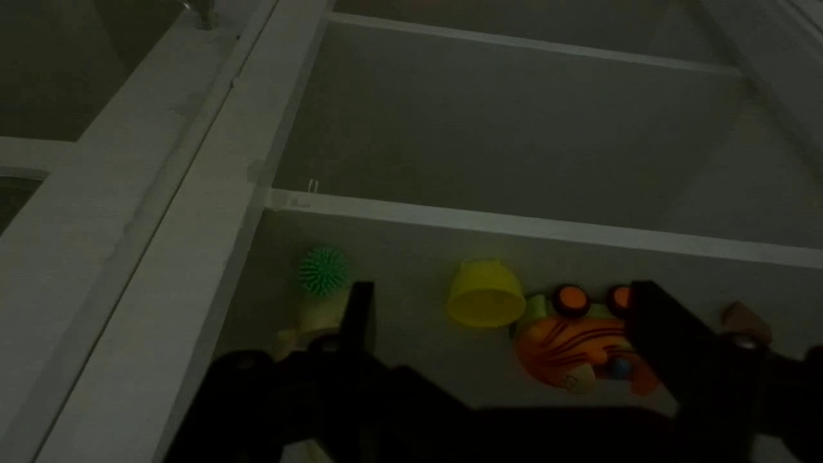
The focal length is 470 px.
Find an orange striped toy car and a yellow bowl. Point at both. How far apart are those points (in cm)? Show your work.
Orange striped toy car: pixel (553, 344), depth ≈ 36.7 cm
Yellow bowl: pixel (487, 298), depth ≈ 34.8 cm
Gap across the image ≈ 6.7 cm
Depth gap = 36.7 - 34.8 = 1.9 cm
Total distance = √(gap across the image² + depth gap²) = √(6.7² + 1.9²) = 7.0 cm
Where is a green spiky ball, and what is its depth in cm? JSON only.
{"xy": [323, 269], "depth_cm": 34.9}
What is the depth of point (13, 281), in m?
0.223
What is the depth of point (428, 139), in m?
0.631
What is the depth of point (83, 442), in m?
0.193
